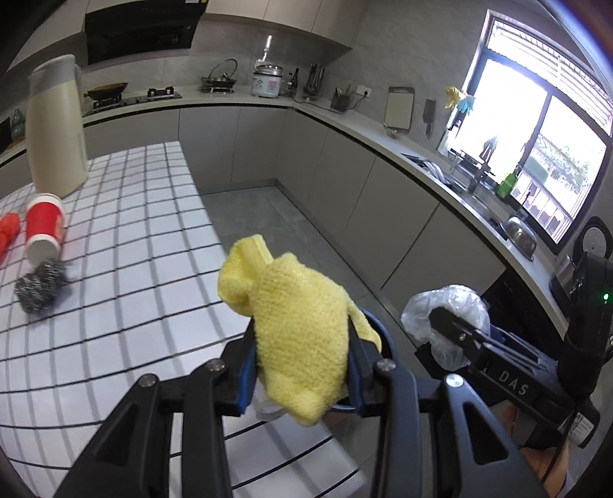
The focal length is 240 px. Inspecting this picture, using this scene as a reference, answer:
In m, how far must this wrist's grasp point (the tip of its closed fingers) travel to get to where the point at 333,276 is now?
1.410

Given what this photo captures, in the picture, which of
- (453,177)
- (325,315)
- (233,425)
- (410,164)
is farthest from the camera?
(453,177)

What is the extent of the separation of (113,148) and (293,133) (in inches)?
53.50

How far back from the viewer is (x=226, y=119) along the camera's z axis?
1401mm

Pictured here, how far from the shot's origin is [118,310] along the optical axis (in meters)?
0.173

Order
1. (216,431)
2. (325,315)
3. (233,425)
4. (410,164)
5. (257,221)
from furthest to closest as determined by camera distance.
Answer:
1. (257,221)
2. (410,164)
3. (233,425)
4. (325,315)
5. (216,431)

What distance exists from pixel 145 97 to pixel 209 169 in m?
0.818

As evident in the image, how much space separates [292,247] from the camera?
5.339ft

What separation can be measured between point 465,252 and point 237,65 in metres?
2.234

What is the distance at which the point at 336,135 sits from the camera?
1.321 m

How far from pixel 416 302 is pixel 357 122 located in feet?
5.794

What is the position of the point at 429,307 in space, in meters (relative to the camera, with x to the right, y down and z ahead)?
(0.097, 0.034, 0.152)

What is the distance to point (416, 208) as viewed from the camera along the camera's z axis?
3.404 ft

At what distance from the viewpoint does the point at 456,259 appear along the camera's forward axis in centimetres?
91.6

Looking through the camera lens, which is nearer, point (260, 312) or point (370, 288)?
point (260, 312)

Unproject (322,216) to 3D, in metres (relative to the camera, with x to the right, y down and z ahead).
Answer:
(0.169, -0.327, 1.691)

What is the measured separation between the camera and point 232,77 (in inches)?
61.46

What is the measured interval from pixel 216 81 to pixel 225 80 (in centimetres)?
9.6

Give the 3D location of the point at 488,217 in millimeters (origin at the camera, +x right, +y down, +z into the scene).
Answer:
(1139, -264, 1051)

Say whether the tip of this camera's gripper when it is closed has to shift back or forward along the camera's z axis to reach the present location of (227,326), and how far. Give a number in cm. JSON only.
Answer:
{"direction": "forward", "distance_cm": 6.8}

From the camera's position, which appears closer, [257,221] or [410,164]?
[410,164]

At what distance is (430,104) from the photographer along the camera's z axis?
119.4 centimetres

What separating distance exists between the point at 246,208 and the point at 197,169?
51.3 cm

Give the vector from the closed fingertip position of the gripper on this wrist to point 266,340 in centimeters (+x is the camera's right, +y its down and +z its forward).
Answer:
(-1.3, -0.2, -3.8)

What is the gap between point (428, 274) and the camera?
3.537 ft

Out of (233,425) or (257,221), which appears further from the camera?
(257,221)

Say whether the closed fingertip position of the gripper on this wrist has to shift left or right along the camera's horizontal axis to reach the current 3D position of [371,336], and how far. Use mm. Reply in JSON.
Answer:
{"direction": "right", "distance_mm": 36}
